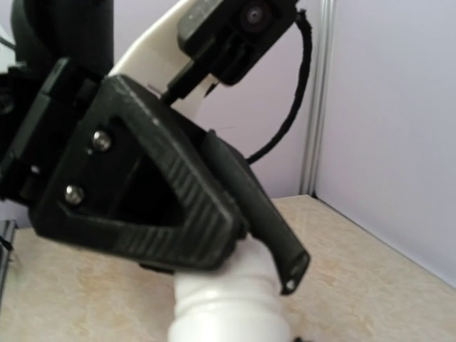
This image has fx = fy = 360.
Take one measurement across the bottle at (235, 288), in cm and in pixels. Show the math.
Physical span ≈ 2.8 cm
Endpoints: (174, 288), (280, 288)
Span in pixels = 280 − 174 = 106 px
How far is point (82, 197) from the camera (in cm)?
11.8
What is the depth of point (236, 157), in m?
0.15
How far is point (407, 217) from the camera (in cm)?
69.9
